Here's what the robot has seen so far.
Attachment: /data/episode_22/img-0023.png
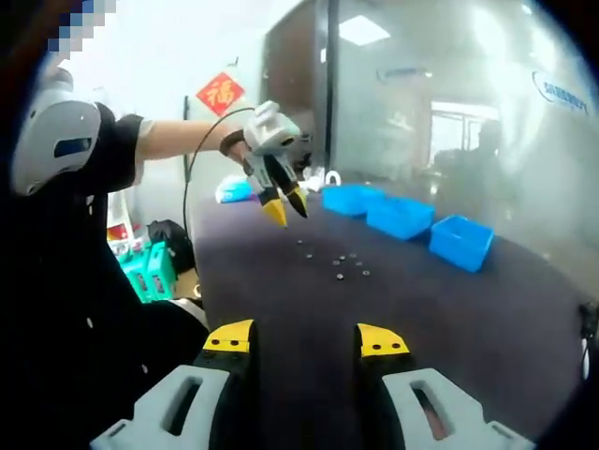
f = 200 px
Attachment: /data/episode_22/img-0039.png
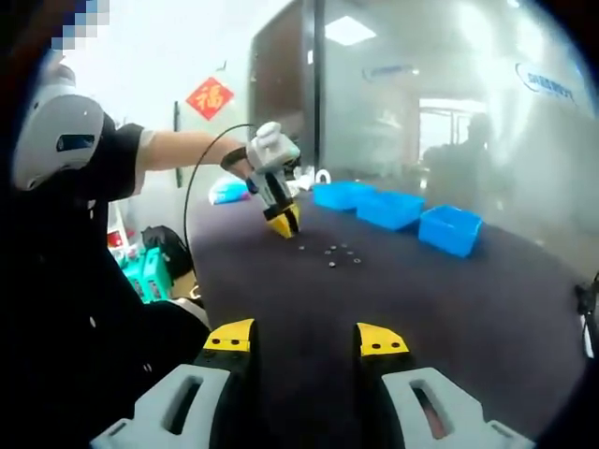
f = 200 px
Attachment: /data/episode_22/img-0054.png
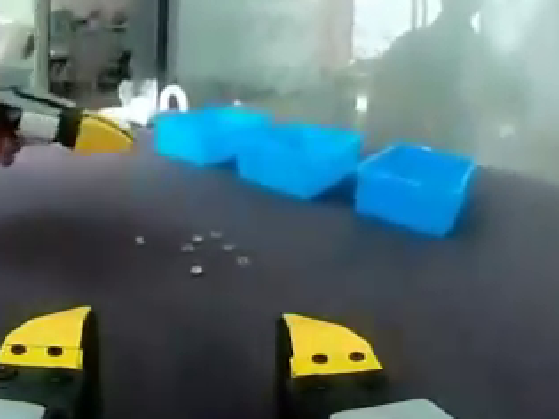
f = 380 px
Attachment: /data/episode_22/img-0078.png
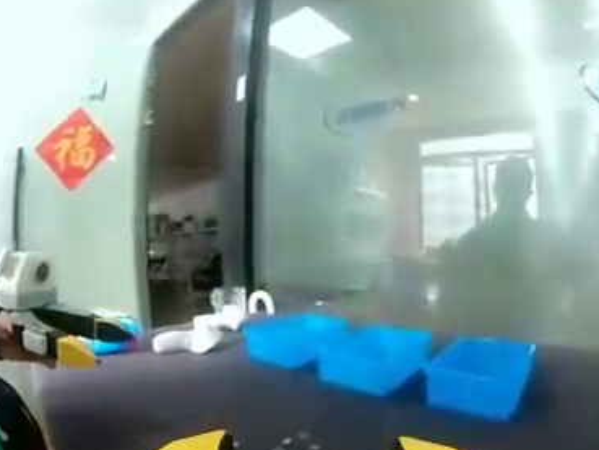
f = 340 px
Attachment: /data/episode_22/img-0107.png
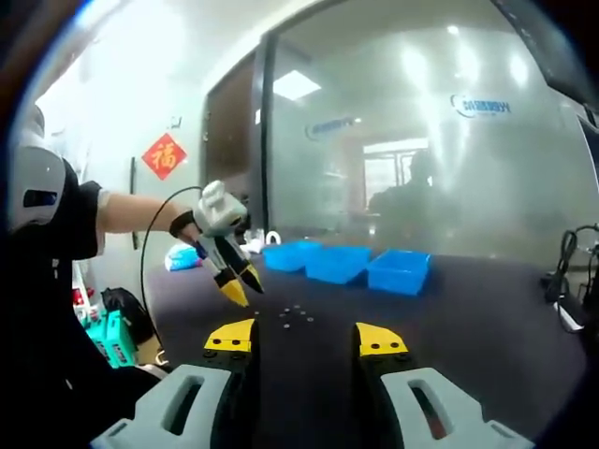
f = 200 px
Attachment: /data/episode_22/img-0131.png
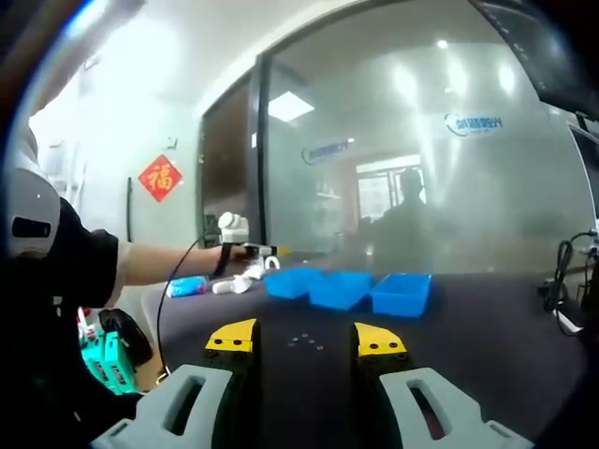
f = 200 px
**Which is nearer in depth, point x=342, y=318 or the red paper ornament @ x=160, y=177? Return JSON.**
{"result": "point x=342, y=318"}

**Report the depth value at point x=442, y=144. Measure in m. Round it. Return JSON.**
{"result_m": 0.53}

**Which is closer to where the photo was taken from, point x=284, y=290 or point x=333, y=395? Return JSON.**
{"result": "point x=333, y=395"}

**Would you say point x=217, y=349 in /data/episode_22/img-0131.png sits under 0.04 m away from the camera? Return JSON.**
{"result": false}

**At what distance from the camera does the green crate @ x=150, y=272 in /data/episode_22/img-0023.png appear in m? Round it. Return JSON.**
{"result_m": 0.90}

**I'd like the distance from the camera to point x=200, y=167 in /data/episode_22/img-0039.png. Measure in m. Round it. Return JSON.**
{"result_m": 1.52}

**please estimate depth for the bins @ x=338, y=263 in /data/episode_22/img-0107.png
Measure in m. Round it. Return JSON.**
{"result_m": 0.43}

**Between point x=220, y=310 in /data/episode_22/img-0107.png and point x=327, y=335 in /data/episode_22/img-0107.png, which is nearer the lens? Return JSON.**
{"result": "point x=327, y=335 in /data/episode_22/img-0107.png"}

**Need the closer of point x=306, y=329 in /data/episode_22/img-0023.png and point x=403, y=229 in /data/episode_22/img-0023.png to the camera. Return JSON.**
{"result": "point x=306, y=329 in /data/episode_22/img-0023.png"}

